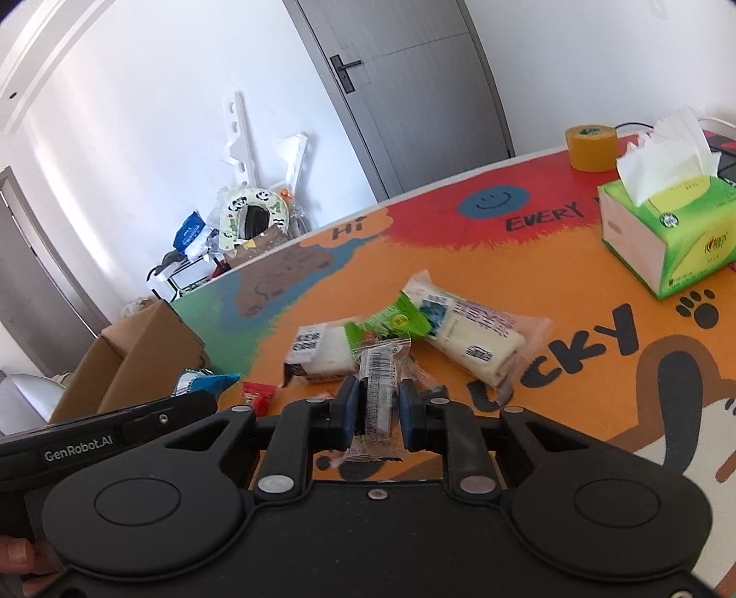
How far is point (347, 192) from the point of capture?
189.5 cm

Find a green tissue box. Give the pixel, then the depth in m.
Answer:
[666,229], 0.167 m

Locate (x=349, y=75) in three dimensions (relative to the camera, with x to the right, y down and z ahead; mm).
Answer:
(-150, -1185, 1495)

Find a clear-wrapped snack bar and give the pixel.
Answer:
[379, 395]

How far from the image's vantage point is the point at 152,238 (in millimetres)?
1968

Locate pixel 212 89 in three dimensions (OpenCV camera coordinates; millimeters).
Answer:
(-910, -1179, 1458)

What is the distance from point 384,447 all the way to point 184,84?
212.1 centimetres

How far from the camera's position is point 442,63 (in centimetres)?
146.4

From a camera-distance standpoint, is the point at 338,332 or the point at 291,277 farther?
the point at 291,277

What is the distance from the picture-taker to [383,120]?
5.442 ft

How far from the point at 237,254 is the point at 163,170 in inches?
31.31

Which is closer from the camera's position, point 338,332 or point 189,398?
point 189,398

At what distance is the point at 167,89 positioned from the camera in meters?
1.401

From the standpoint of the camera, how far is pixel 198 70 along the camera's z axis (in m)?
1.374

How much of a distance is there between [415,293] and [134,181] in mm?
2295

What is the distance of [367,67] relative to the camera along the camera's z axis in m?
1.476

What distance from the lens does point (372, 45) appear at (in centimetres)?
140.0

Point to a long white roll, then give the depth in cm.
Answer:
(465, 331), 22.3 cm

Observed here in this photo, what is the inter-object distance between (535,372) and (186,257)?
2.218 m

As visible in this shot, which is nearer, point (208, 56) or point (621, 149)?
point (621, 149)

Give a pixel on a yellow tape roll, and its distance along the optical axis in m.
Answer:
[590,147], 0.355 m
